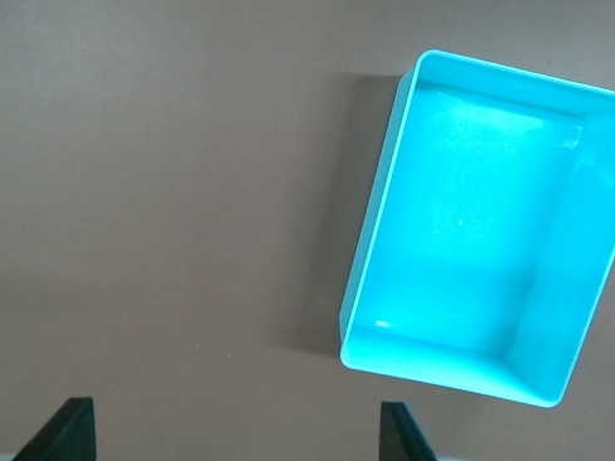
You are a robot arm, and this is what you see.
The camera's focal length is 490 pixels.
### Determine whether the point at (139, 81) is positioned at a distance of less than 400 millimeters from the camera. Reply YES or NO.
NO

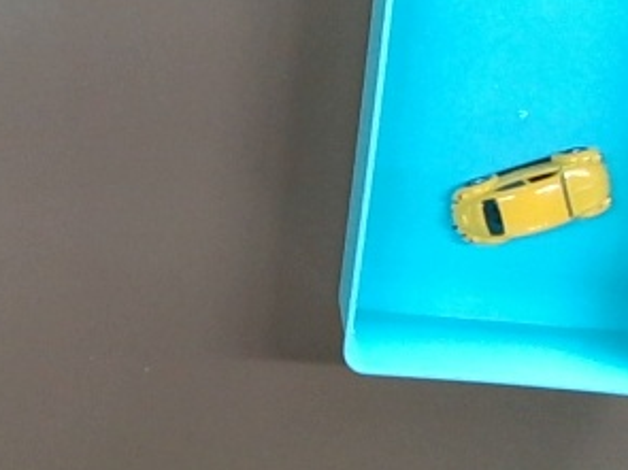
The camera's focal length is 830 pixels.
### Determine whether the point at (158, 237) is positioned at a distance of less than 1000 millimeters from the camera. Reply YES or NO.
YES

